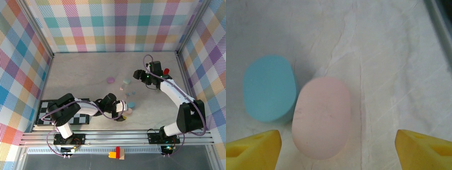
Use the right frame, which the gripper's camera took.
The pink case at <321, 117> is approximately 4.0cm in width.
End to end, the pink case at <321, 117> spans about 5.7cm.
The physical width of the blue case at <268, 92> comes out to 4.3cm.
